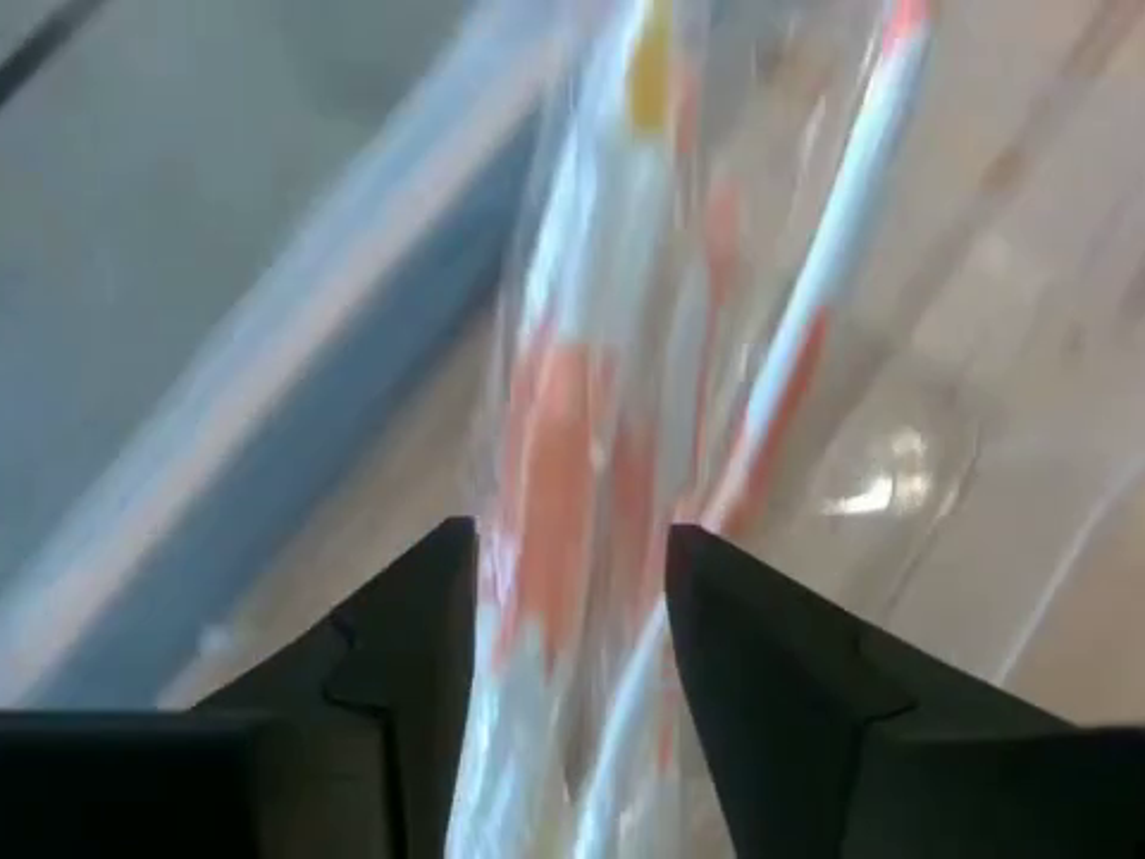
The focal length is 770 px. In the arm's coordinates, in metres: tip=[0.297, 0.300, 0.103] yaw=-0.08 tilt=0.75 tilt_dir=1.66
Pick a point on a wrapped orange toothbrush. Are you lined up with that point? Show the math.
Wrapped orange toothbrush: pixel (561, 480)
Spot straight below the gripper: (591, 611)
Offset right in the image ≈ -0.004 m
Offset up in the image ≈ 0.022 m
Image right, in the arm's axes = (cos(yaw), sin(yaw)) = (cos(-0.08), sin(-0.08)) = (0.997, -0.080)
Image up, in the arm's axes = (-sin(yaw), cos(yaw)) = (0.080, 0.997)
Move = offset right × image right + offset up × image up = -0.004 × (0.997, -0.080) + 0.022 × (0.080, 0.997) = (-0.002, 0.022) m
New position = tip + move = (0.297, 0.300) + (-0.002, 0.022) = (0.295, 0.322) m
Length of the move = √((-0.002)² + 0.022²) = 0.022 m
Lined up (within 0.02 m)? 0.022 ≥ 0.02, so no
